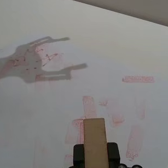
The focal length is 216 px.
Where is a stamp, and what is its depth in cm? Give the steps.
Location: (94, 140)
Edges: (83, 151), (107, 150)
Apparent size = √((107 - 83)² + (151 - 150)²) = 24 px
Physical size ≈ 1.8 cm
Depth = focal length × physical size / apparent size = 216 × 1.8 / 24 = 16.2 cm
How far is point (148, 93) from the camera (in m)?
0.240
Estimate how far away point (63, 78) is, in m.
0.270
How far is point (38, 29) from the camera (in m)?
0.368
